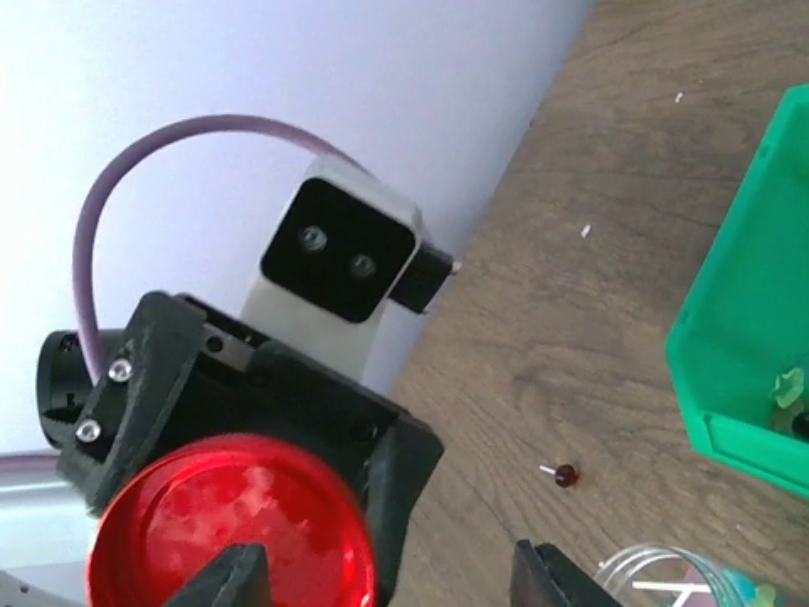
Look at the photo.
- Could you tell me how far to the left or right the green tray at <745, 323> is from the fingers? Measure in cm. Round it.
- 18 centimeters right.
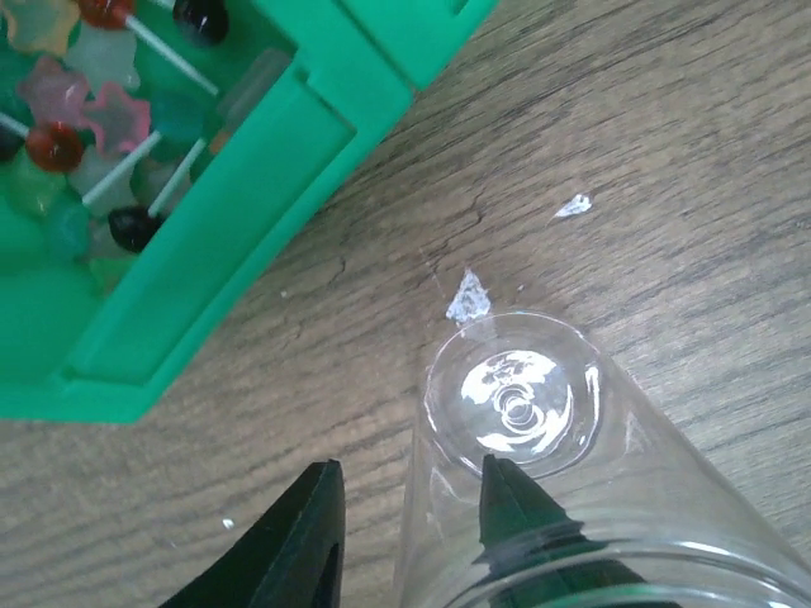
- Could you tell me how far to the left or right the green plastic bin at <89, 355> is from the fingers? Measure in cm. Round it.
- 8 centimeters left.
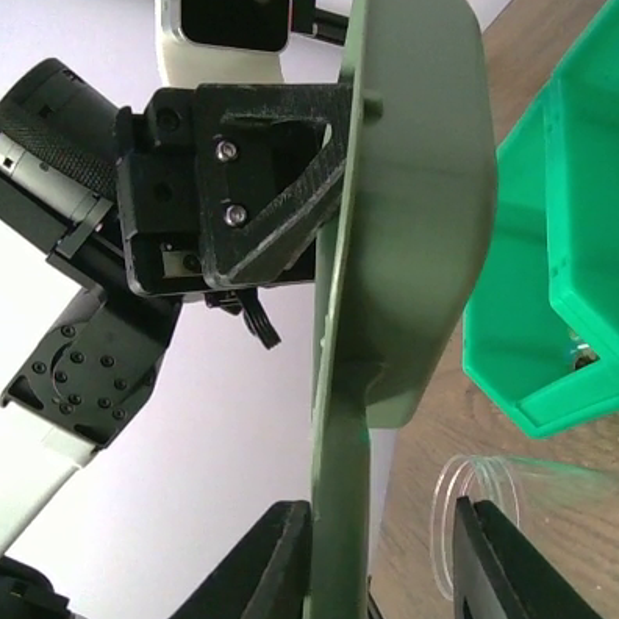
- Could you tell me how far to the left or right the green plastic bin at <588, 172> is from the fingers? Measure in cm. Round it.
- 11 centimeters right.
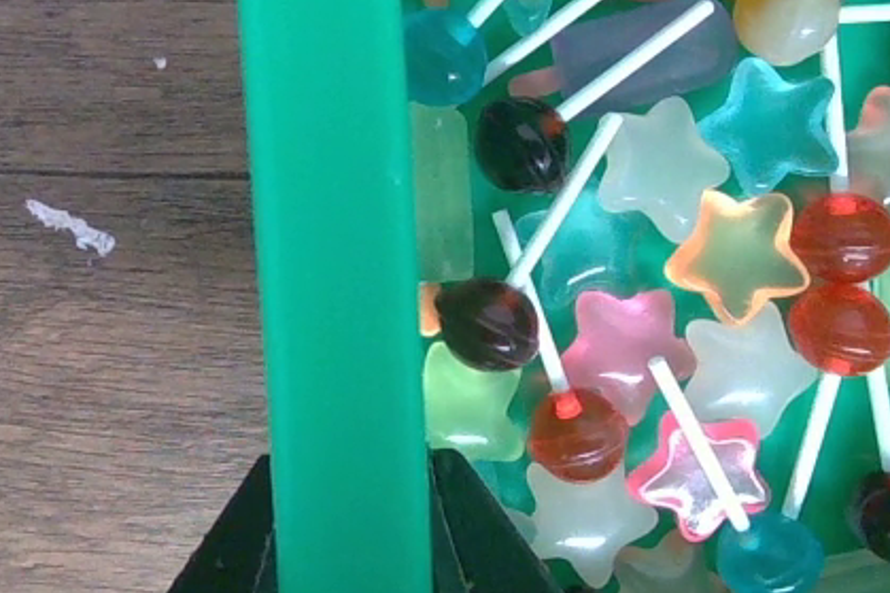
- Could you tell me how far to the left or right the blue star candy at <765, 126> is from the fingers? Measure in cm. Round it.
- 6 centimeters right.
